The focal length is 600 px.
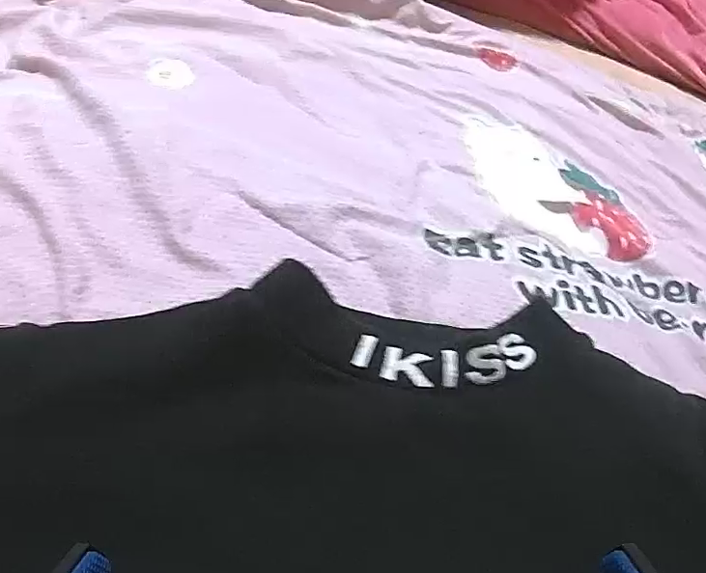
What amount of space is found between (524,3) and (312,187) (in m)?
0.610

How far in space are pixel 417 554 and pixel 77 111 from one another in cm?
33.0

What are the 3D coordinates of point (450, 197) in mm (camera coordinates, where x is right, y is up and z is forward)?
(63, 60, 387)

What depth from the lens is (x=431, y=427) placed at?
24.6 centimetres

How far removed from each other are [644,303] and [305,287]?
0.231 m

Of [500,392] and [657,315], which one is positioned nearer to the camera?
[500,392]

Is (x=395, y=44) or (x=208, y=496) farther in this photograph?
(x=395, y=44)

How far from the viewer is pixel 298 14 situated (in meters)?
0.563

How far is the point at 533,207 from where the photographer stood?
0.403 metres

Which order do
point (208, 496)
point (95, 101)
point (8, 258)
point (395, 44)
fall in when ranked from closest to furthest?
point (208, 496) < point (8, 258) < point (95, 101) < point (395, 44)

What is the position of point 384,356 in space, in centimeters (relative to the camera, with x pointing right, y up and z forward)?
(1.4, -3.1, 26.7)

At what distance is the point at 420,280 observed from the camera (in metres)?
0.322

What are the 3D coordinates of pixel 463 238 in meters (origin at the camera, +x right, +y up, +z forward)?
(0.066, 0.030, 0.358)

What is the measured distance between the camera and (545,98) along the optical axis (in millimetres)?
554

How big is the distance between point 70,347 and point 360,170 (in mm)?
221

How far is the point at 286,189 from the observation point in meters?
0.347

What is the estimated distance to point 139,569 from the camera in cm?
16.9

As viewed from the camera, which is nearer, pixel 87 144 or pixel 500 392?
pixel 500 392

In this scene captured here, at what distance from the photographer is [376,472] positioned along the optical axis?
0.732 ft

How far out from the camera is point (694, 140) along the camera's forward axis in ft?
2.035

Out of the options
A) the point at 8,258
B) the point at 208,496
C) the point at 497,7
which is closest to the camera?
the point at 208,496

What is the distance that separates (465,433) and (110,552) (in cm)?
15.2

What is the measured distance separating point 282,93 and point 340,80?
5.8 centimetres
